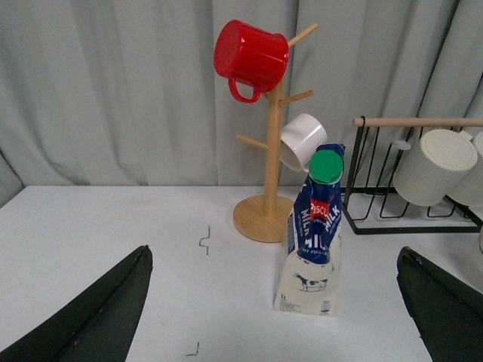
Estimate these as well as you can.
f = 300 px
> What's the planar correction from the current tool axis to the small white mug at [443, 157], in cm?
right: 26.5 cm / down: 10.1 cm
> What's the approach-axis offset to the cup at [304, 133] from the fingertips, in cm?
35.7 cm
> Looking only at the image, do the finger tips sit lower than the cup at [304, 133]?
yes
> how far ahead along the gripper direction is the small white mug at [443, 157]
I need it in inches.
11.5 in
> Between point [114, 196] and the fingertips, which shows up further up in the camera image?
point [114, 196]
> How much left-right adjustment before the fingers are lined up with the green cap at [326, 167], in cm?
right: 6.9 cm
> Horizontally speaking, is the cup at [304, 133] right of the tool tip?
yes
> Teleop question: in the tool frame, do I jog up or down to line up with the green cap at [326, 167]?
down
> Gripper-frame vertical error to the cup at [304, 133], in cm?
down: 9.1 cm
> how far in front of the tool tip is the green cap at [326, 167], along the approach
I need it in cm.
16.9 cm
